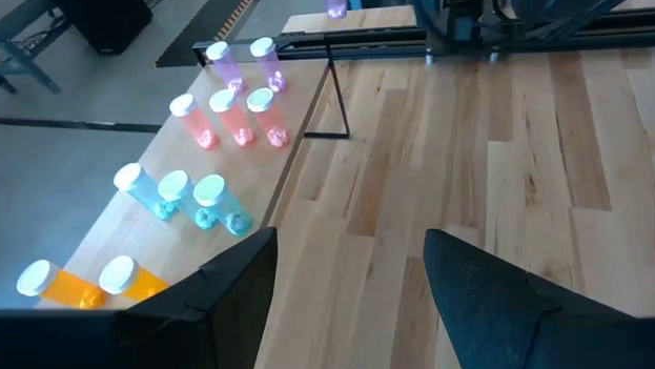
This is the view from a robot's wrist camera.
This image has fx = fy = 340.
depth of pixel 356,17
Approximately 766mm
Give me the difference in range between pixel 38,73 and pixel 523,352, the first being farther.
Approximately 2693mm
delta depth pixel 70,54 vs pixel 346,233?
Approximately 2718mm
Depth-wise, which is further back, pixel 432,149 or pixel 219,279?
Pixel 432,149
